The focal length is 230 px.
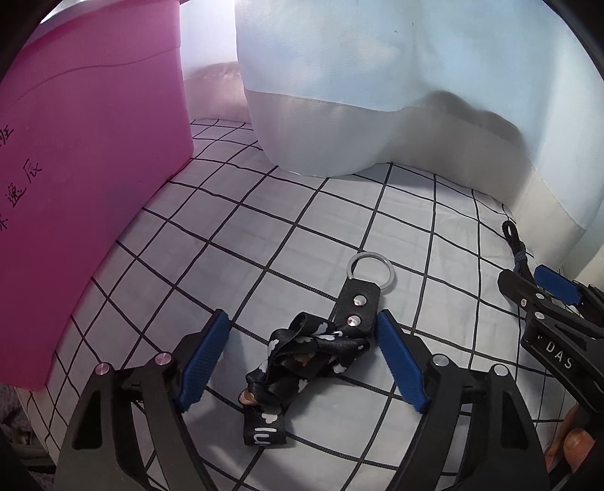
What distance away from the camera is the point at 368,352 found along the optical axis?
110mm

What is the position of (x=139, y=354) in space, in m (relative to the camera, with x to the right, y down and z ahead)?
(-0.098, 0.061, 0.103)

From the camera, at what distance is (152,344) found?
0.108 m

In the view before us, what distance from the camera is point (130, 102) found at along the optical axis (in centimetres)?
10.3

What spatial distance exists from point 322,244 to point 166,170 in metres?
0.159

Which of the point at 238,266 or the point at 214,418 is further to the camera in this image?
the point at 238,266

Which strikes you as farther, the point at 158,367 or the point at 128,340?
the point at 128,340

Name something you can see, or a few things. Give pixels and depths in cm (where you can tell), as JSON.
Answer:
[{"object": "black strap keychain", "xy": [313, 351], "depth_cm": 8.9}, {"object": "pink plastic bin", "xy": [87, 181]}, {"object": "checked sheet", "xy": [264, 227], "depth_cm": 15.6}]

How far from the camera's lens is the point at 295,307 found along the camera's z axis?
0.409 ft

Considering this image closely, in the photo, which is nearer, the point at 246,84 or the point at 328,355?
the point at 328,355

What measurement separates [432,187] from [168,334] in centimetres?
24.0

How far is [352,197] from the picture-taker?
0.572 ft

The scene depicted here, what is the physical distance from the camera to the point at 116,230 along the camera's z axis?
14.1cm

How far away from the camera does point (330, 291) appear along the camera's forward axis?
0.131 metres

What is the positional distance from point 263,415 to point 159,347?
0.235ft

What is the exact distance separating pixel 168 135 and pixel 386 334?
22.1 centimetres

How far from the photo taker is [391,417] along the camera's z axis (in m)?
0.088

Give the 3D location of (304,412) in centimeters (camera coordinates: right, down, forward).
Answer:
(0.1, 7.7, 9.3)
